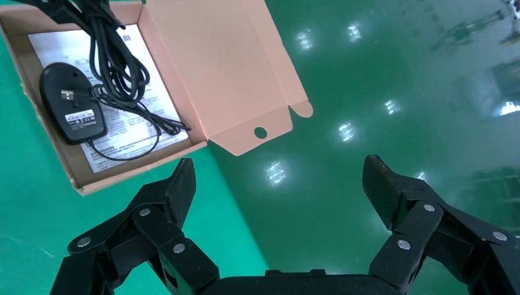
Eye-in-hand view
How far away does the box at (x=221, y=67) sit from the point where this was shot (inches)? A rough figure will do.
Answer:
17 inches
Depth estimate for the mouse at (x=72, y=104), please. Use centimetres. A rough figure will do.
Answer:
36 centimetres
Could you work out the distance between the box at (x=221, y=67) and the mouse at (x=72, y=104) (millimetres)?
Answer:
219 millimetres
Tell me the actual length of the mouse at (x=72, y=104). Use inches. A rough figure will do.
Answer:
4 inches
